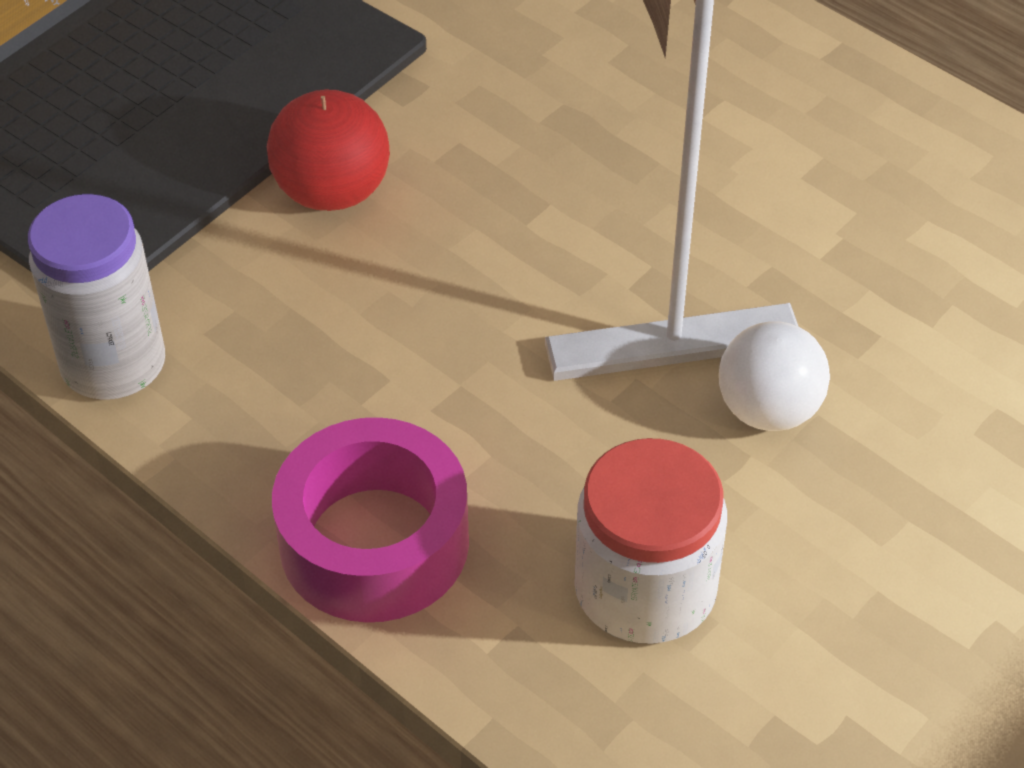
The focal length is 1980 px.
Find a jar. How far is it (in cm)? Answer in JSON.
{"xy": [96, 296], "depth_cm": 115.4}
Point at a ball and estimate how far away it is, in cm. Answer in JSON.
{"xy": [774, 376], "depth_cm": 116.7}
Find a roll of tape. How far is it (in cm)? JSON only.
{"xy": [361, 469], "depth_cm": 117.1}
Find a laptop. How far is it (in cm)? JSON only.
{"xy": [168, 100], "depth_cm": 138.8}
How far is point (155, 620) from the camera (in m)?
2.088
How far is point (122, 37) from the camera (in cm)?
142.9
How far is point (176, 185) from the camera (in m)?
1.335
